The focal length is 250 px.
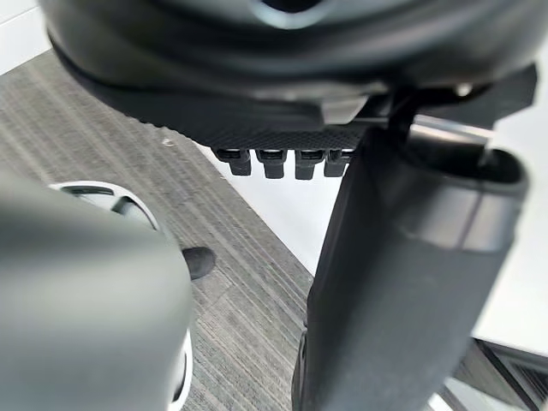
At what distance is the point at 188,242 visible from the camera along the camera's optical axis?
56.3cm

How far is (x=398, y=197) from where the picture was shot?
0.136 feet

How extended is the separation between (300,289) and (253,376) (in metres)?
0.213

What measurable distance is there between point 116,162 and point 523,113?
64.4cm

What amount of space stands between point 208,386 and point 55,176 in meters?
0.536

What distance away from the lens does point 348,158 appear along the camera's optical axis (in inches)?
3.81

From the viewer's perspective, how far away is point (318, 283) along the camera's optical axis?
6.2cm

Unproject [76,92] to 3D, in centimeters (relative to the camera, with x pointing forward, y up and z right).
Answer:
(55.2, 27.3, -45.5)

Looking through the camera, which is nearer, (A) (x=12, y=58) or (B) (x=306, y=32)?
(B) (x=306, y=32)

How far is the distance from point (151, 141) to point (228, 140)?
1.944 feet

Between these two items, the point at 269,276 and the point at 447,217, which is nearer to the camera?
the point at 447,217

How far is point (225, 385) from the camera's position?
0.546 metres

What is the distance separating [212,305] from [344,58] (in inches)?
23.13

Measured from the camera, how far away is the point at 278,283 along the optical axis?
610 mm

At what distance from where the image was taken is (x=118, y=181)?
1.778ft

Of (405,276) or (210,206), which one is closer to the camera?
(405,276)

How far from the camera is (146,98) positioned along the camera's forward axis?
0.057m

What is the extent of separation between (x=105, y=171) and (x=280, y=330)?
519 millimetres

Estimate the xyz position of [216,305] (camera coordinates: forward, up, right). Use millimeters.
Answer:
(563, -193, -152)

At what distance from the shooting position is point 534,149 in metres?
0.125

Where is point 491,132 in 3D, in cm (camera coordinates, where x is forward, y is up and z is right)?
(4.6, 1.5, 3.7)
